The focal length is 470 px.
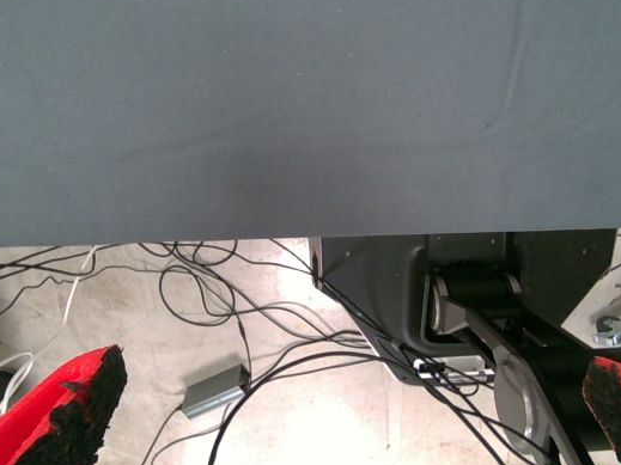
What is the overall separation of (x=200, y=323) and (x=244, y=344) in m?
0.143

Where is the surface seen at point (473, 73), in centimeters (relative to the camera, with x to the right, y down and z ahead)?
(8.8, -8.5, 25.4)

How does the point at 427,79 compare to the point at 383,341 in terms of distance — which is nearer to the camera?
the point at 427,79

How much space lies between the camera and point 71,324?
1.316m

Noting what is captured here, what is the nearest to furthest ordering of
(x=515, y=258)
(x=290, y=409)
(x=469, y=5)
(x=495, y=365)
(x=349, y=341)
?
(x=469, y=5) → (x=495, y=365) → (x=515, y=258) → (x=349, y=341) → (x=290, y=409)

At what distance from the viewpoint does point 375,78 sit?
25.5 cm

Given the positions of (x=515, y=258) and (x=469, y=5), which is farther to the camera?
(x=515, y=258)

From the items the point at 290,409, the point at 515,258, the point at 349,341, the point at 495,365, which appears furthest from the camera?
the point at 290,409

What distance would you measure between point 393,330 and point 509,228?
737mm

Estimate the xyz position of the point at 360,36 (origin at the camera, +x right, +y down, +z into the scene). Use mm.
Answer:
(26, -102, 247)

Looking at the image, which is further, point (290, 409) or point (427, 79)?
point (290, 409)

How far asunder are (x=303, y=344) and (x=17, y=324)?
2.667ft

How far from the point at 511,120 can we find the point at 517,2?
59 millimetres

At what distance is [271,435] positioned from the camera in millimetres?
1515

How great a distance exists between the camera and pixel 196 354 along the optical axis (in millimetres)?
1367

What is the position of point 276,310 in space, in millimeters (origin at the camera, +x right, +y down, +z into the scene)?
(-94, 220, 1309)

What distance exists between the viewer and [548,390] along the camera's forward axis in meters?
0.514

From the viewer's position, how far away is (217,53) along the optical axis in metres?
0.249

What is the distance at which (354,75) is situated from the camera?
0.254 m

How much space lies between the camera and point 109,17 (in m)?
0.241

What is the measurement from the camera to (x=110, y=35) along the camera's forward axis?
244mm

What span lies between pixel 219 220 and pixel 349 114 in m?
0.099

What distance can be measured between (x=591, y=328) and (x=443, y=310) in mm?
741
